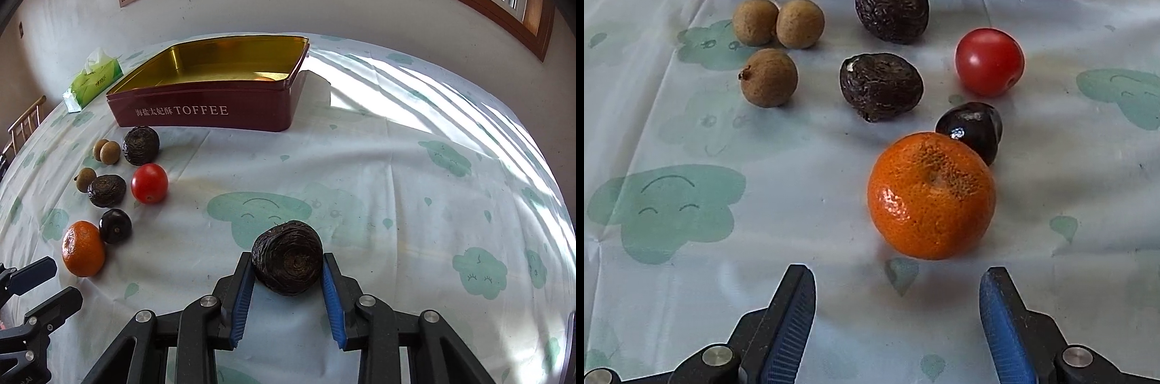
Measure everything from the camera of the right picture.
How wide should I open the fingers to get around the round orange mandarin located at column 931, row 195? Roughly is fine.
The round orange mandarin located at column 931, row 195 is roughly 41 mm across.
